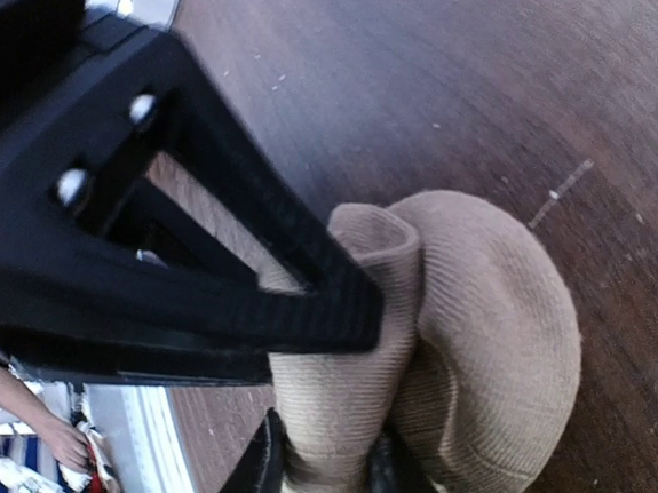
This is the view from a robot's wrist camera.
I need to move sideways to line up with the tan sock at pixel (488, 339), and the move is 29 mm to the right.
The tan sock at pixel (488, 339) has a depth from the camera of 65 mm.
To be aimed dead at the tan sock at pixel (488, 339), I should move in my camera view up.
